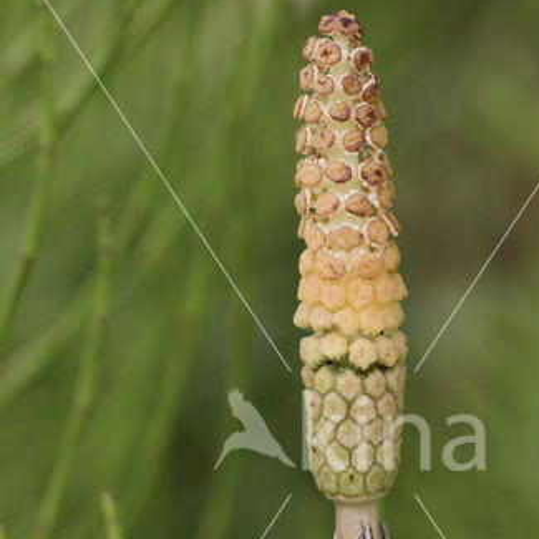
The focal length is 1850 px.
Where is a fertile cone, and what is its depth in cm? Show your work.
Position in the image: (349, 269)
Edge pixels: (339, 14), (359, 501)
Size in pixels = √((359 - 339)² + (501 - 14)²) = 487 px
Real size ≈ 2.8 cm
Depth = focal length × real size / size in pixels = 1850 × 2.8 / 487 = 10.6 cm
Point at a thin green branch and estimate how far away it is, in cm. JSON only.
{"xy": [80, 398], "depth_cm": 13.6}
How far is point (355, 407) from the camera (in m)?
0.11
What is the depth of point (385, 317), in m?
0.10
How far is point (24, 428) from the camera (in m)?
0.20
